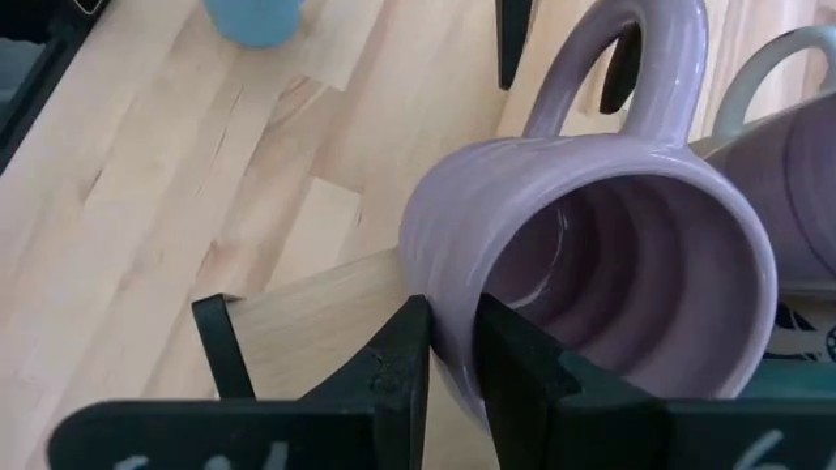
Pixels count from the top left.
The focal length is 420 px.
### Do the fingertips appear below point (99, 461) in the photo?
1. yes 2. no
2.

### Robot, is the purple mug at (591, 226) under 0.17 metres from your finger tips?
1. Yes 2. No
1.

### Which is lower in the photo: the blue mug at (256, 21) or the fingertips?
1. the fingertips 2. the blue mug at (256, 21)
1.

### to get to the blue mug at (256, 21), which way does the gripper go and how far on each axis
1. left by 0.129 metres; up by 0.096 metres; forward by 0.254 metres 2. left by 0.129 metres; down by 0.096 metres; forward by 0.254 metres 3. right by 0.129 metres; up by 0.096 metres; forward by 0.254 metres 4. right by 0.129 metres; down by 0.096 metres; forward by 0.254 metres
1.

